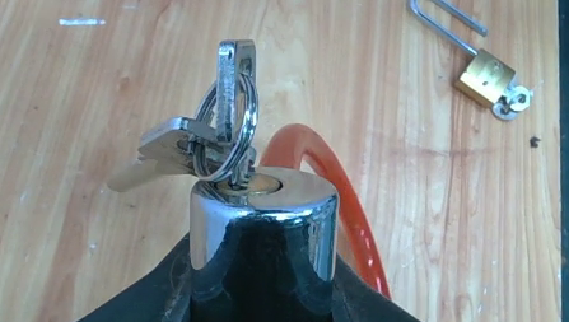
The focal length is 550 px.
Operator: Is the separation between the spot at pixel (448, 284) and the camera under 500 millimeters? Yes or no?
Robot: yes
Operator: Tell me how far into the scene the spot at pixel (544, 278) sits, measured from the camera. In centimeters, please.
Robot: The spot at pixel (544, 278) sits about 30.9 centimeters away.
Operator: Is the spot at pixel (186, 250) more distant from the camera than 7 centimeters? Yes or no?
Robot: yes
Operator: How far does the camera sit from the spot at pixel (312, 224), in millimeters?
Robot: Roughly 85 millimeters.
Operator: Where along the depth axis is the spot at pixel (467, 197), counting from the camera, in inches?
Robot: 12.5 inches from the camera.
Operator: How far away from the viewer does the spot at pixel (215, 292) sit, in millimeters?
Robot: 86 millimeters from the camera.
